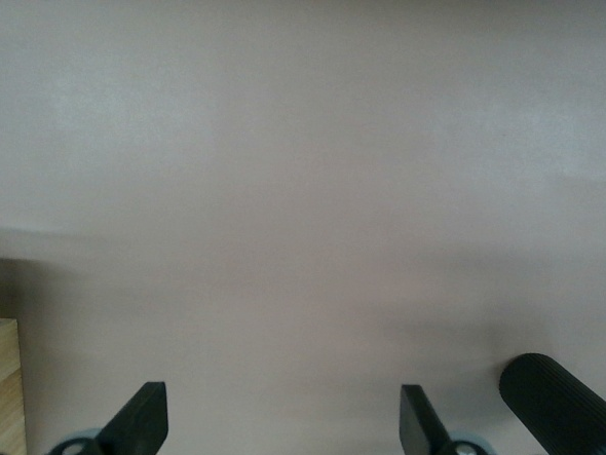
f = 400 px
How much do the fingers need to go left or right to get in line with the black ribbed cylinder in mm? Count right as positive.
+306
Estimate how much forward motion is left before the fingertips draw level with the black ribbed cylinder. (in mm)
249
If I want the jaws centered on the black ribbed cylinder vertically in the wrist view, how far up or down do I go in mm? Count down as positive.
+170
